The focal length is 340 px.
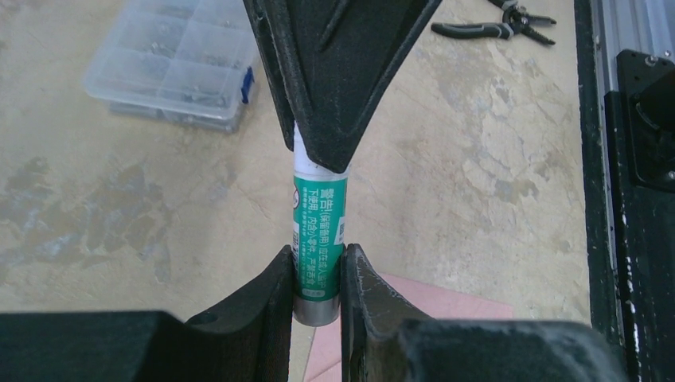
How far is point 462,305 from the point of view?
11.63 inches

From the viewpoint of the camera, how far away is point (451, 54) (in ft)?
1.372

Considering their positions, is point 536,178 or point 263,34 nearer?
point 263,34

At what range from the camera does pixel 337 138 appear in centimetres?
10.7

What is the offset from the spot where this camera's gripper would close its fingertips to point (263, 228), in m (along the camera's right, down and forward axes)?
(-0.062, 0.007, 0.156)

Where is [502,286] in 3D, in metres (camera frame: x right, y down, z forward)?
(0.145, 0.083, 0.308)

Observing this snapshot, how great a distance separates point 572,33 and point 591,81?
0.275 ft

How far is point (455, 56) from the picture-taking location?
41.8 cm

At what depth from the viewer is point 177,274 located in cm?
28.0

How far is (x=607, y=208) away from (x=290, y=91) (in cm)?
39.2

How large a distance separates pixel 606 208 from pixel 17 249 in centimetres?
54.7

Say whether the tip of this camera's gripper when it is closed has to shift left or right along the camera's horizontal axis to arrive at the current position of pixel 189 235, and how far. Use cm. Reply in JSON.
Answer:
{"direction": "left", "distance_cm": 12.5}

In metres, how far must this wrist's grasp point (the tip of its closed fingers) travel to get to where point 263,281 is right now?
0.051

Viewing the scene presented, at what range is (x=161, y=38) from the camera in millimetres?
327

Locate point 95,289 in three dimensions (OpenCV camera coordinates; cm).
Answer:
(-19.6, 7.6, 26.9)

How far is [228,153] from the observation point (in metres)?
0.330

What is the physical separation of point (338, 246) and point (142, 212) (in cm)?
24.3

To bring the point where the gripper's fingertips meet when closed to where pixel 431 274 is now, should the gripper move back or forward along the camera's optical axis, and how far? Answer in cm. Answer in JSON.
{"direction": "forward", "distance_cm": 15.6}

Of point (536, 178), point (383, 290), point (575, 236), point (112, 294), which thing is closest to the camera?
point (383, 290)

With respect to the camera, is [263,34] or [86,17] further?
[86,17]

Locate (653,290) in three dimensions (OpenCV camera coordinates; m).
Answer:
(0.292, 0.091, 0.318)

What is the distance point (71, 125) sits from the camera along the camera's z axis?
1.061 ft

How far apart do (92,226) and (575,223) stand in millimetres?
453

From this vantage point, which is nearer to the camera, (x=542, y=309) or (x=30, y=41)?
(x=542, y=309)

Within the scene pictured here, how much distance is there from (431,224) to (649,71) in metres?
0.368

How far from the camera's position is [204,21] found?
341 millimetres

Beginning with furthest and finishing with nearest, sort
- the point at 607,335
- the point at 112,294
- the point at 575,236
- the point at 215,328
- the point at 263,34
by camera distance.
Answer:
the point at 575,236, the point at 607,335, the point at 112,294, the point at 263,34, the point at 215,328
